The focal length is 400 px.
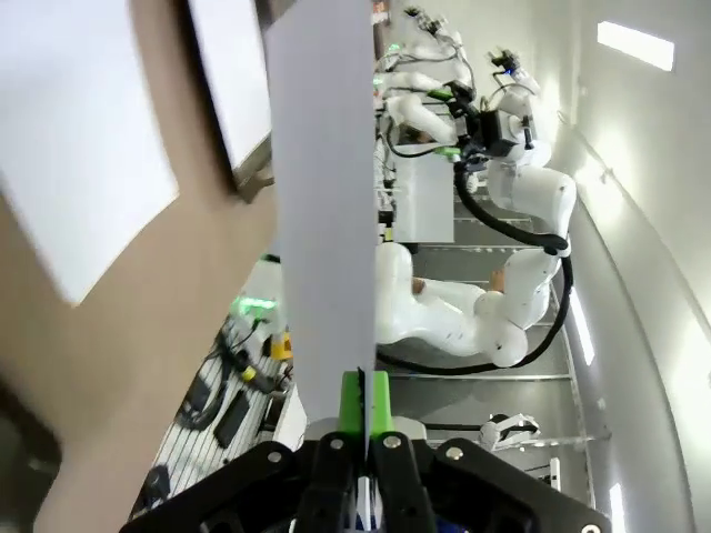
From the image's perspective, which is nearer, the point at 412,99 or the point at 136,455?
the point at 136,455

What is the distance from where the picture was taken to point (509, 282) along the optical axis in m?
0.899

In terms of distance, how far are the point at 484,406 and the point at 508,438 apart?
2044 millimetres

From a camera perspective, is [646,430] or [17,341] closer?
[17,341]

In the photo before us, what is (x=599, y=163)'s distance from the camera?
3021 millimetres

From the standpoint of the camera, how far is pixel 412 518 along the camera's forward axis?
73mm

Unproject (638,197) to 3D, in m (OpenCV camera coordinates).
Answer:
(2.141, -0.550, 2.443)

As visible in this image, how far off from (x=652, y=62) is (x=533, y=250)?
2394 millimetres

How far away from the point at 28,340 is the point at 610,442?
3.544 meters

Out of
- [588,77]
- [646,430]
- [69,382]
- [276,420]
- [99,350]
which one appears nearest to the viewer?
[69,382]

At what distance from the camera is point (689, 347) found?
5.758ft

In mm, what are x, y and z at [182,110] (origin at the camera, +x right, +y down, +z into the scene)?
(-220, -206, 458)

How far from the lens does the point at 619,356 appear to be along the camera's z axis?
2.647 metres

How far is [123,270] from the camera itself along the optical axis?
0.374 metres

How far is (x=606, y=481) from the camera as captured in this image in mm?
2466

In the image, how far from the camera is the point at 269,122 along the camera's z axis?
70.4 centimetres

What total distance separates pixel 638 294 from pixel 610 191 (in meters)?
0.949

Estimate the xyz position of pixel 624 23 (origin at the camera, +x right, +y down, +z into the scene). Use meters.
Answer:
(2.139, -1.941, 2.185)

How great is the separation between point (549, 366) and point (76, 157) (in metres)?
4.043

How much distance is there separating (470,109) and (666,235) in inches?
94.85

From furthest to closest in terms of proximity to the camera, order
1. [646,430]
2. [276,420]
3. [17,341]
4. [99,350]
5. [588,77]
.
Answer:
1. [588,77]
2. [646,430]
3. [276,420]
4. [99,350]
5. [17,341]

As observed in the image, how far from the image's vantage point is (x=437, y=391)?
11.612 ft

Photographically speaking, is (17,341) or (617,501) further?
(617,501)
